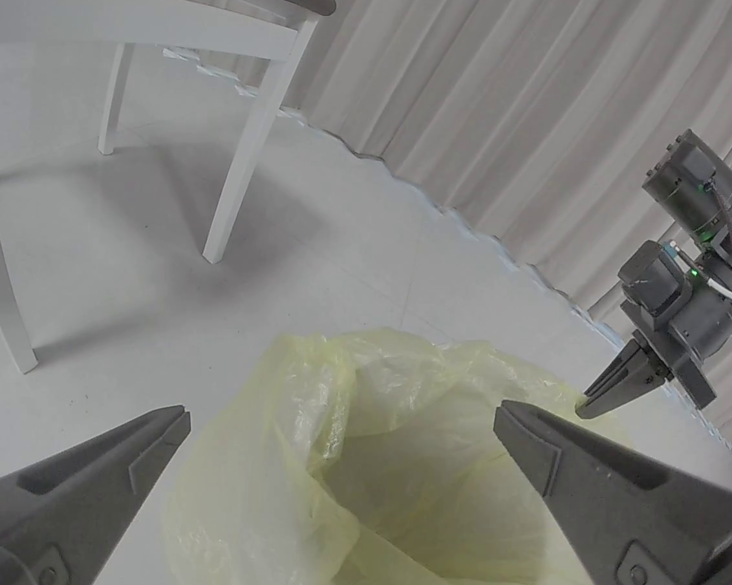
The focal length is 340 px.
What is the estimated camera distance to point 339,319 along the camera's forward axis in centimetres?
62.8

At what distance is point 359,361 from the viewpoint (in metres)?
0.242

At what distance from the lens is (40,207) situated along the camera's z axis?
39.0cm

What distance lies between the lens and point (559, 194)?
1.198 metres

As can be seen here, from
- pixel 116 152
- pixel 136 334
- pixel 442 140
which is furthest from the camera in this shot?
pixel 442 140

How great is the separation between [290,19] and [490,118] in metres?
0.996

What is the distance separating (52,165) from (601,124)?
164.1 centimetres

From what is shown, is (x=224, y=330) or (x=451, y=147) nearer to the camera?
(x=224, y=330)

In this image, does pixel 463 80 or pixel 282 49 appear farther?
pixel 463 80

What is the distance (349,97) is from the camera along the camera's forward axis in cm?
117.5

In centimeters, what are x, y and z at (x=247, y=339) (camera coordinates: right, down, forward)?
(-17.7, 7.4, 48.8)

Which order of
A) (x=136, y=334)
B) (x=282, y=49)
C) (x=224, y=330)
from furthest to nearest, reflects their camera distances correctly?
(x=224, y=330) > (x=136, y=334) > (x=282, y=49)

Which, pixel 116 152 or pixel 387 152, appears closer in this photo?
pixel 116 152

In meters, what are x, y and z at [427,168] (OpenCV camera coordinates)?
(0.255, -0.490, 1.280)

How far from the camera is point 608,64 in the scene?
2.848ft

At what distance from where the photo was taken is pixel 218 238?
0.508 metres

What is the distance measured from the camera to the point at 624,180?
1097 millimetres

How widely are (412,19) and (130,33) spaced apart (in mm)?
1174

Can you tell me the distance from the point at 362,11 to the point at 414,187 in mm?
725

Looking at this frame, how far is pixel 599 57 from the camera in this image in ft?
2.842

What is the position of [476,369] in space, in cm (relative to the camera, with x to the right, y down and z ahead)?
(9.3, 6.5, 27.7)

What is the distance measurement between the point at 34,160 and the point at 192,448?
613 millimetres

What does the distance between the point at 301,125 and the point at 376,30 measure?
475 mm
